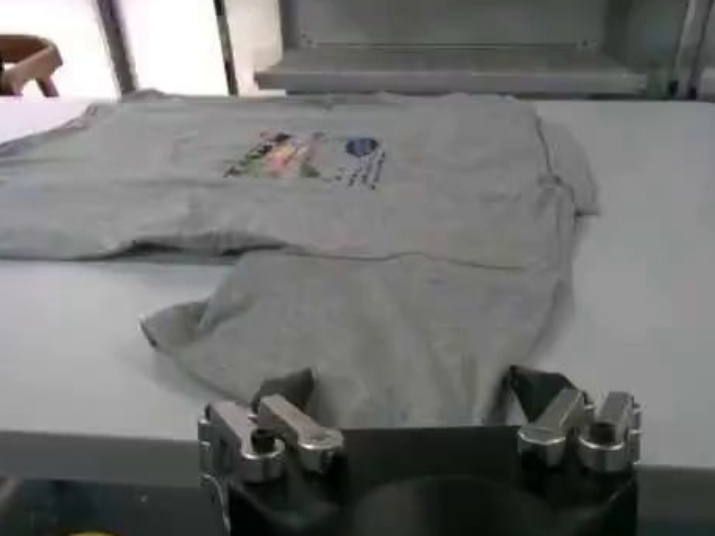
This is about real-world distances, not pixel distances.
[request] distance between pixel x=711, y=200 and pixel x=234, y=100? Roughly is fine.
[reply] around 550mm
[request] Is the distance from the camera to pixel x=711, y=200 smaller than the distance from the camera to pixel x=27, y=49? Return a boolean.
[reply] true
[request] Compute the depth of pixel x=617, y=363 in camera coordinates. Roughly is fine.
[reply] around 223mm
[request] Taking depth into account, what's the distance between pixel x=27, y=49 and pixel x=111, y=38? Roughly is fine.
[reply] around 257mm
